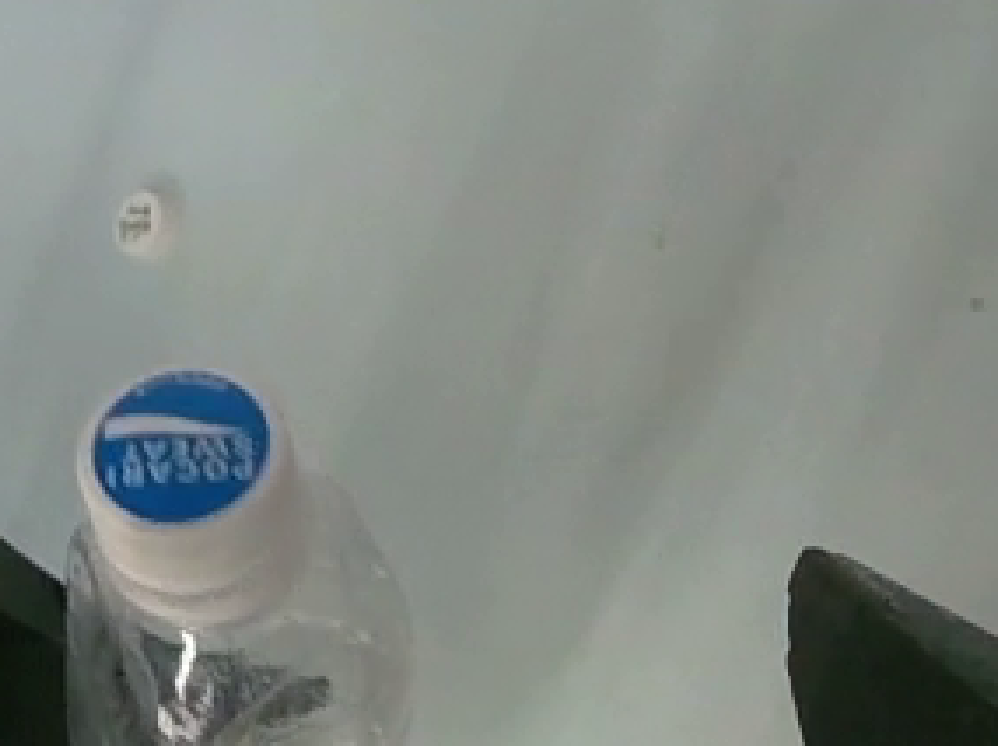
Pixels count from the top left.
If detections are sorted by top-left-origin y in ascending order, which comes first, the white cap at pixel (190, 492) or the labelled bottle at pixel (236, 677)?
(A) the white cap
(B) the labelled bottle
A
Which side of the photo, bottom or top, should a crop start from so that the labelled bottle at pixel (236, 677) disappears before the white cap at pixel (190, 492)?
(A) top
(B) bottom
B
